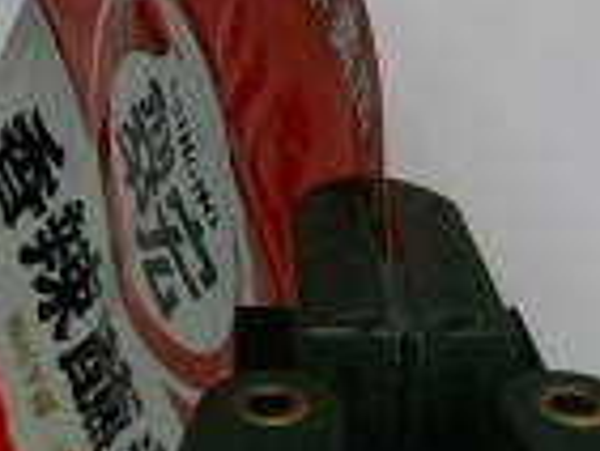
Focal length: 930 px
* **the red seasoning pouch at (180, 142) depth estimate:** 6.3 inches.
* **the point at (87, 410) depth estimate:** 7.8 inches.
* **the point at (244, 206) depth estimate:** 5.6 inches.
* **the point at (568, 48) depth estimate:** 17.0 inches.
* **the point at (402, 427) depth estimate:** 3.2 inches.
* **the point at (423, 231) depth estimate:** 3.9 inches.
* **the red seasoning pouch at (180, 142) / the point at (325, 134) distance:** 2.0 inches.
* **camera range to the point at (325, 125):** 4.6 inches.
